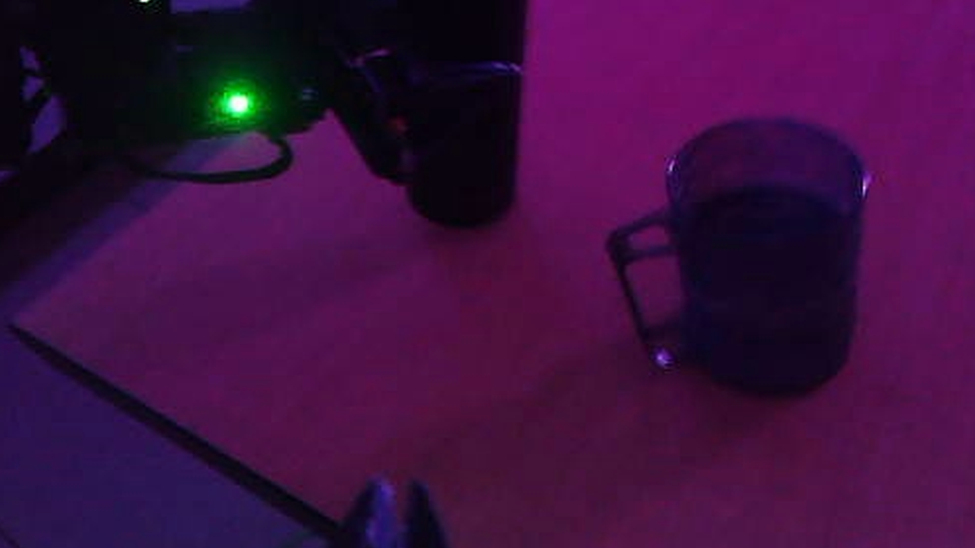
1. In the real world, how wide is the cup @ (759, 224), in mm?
100 mm
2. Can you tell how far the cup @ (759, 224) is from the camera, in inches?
14 in
